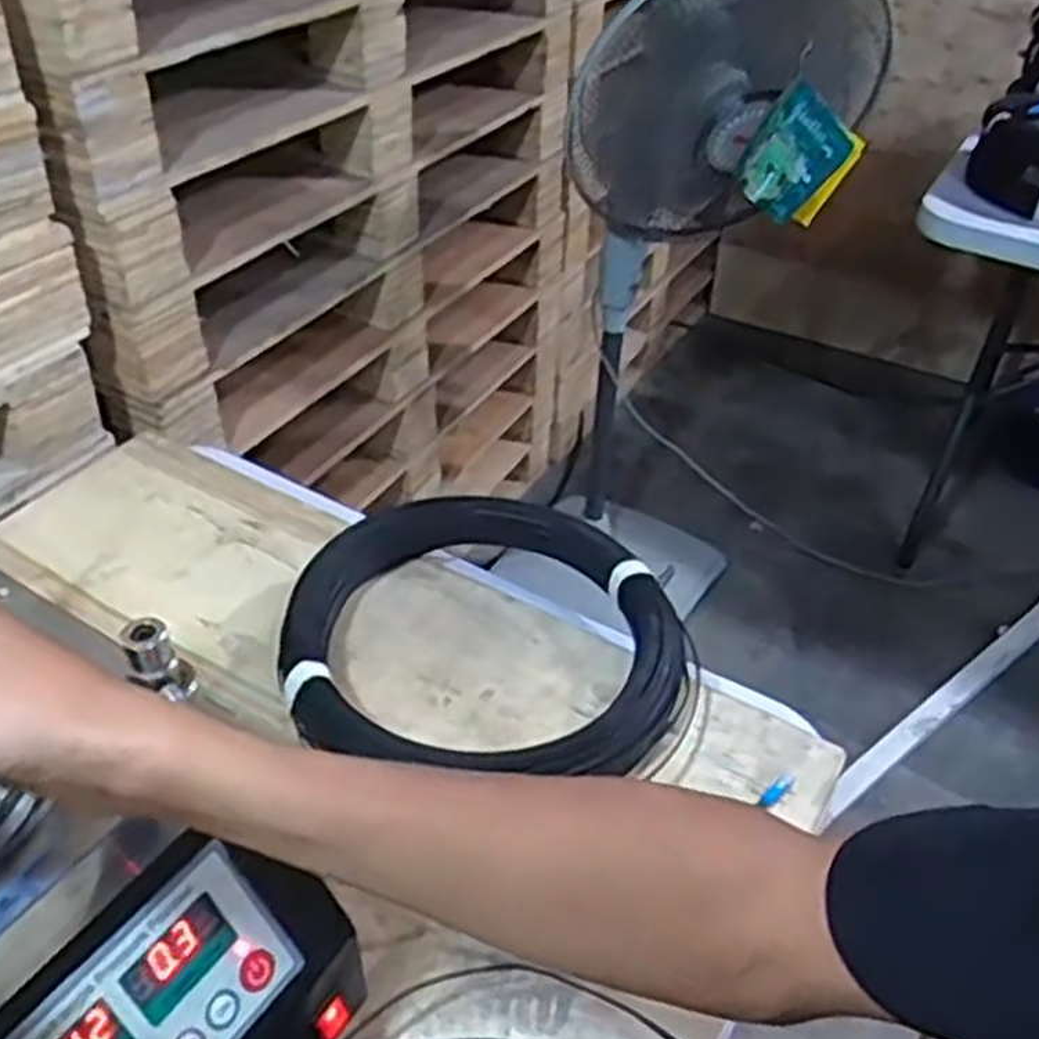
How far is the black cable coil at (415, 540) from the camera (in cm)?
83.2
